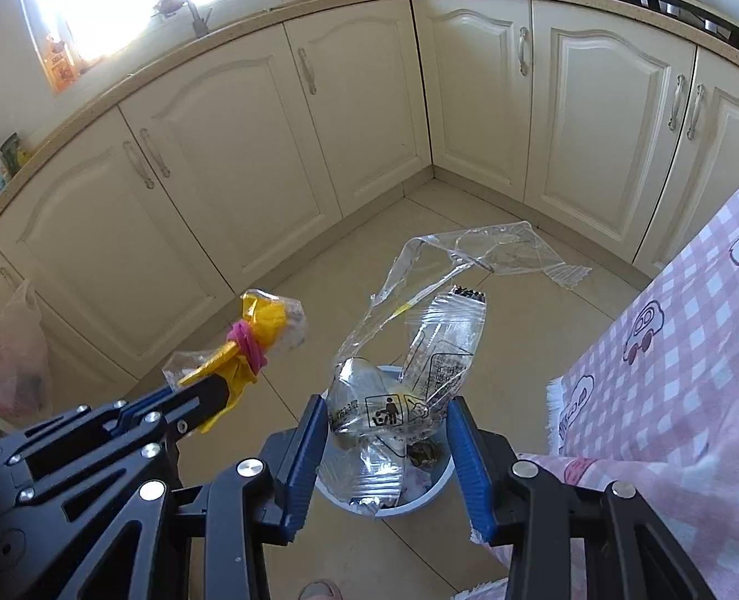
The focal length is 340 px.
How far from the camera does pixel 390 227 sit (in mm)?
1159

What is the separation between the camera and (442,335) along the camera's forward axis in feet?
0.403

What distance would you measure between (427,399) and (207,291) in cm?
93.6

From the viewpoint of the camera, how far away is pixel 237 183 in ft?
2.619

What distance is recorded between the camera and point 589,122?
2.054ft

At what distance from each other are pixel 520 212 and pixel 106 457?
1.178 metres

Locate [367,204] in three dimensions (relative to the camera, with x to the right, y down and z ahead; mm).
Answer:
(-8, -329, 1148)

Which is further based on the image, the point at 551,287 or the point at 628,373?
the point at 551,287

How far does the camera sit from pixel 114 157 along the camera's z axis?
1.771ft

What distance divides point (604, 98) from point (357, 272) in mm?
863

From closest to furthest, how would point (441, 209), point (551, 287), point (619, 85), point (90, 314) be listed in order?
point (619, 85), point (90, 314), point (551, 287), point (441, 209)

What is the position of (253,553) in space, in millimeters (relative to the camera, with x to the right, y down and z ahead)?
(-23, 48, 49)

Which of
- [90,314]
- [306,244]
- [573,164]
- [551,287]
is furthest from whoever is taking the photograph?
[306,244]

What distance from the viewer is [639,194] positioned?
0.625m

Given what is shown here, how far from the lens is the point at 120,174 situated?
57.2 cm

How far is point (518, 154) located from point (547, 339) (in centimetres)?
54.8

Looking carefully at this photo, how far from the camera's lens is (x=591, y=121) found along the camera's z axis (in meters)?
0.622

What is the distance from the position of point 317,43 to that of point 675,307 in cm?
91.3

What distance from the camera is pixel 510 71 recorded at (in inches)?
27.68

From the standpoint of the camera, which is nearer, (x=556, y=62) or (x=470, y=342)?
(x=470, y=342)

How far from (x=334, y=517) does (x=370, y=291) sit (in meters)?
0.625

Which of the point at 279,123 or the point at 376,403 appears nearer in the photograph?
the point at 376,403

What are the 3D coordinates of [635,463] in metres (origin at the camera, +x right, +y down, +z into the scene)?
(0.103, 0.062, 0.091)
